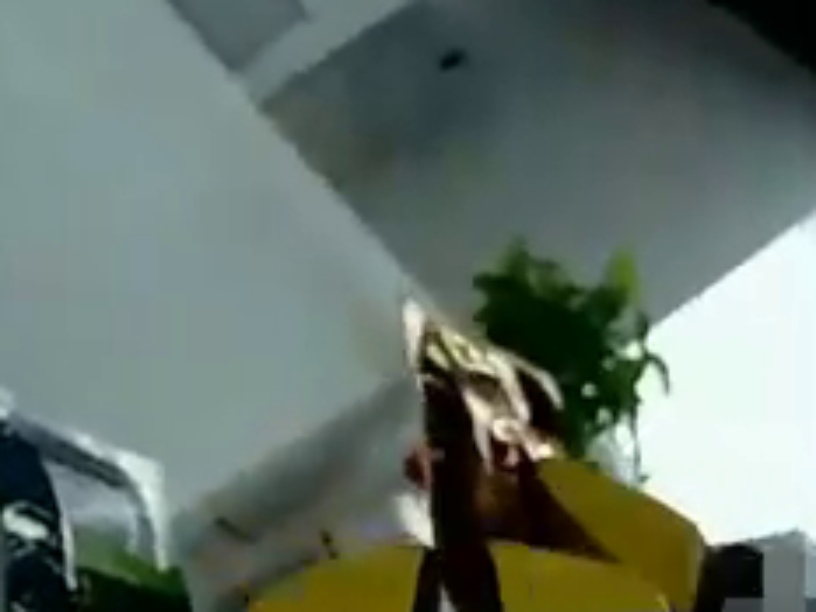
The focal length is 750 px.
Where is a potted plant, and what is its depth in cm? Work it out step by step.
Position in the image: (576, 330)
Edge pixels: (524, 246), (637, 419)
Apparent span = sqrt((637 - 524)^2 + (419 - 246)^2) = 207 px
Real span ≈ 33.3 cm
Depth = focal length * real span / apparent span = 750 * 33.3 / 207 = 120.7 cm
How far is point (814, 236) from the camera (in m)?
2.46
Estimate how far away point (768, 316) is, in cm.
238.7
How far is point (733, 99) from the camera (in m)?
2.84
